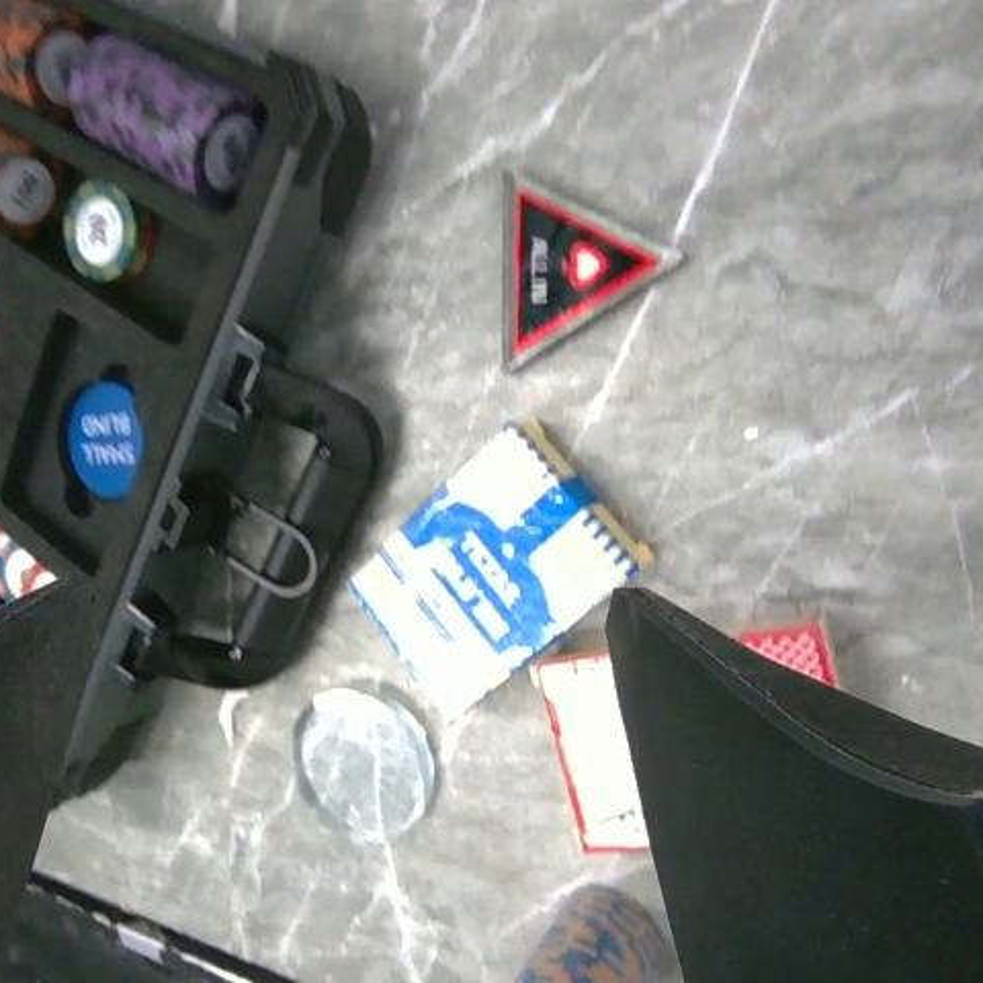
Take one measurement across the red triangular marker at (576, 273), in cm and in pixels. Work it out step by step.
True size ≈ 5.2 cm
Endpoints: (507, 273), (663, 275)
Size in the image = √((663 − 507)² + (275 − 273)²) = 156 px
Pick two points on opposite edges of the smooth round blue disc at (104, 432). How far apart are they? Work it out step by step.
True size ≈ 4.9 cm
Endpoints: (104, 381), (104, 498)
Size in the image = 498 − 381 = 117 px
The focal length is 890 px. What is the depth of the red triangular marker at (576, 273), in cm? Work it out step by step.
Distance = focal length × true size ÷ size in the image = 890 × 5.2 ÷ 156 = 29.7 cm
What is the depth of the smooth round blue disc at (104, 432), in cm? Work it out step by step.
Distance = focal length × true size ÷ size in the image = 890 × 4.9 ÷ 117 = 37.3 cm
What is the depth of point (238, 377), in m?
0.324
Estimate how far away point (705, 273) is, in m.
0.285
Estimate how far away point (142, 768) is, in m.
0.432
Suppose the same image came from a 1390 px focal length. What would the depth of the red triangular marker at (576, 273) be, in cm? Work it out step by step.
Distance = focal length × true size ÷ size in the image = 1390 × 5.2 ÷ 156 = 46.3 cm
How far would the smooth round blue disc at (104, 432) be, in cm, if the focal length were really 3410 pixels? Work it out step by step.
Distance = focal length × true size ÷ size in the image = 3410 × 4.9 ÷ 117 = 142.8 cm
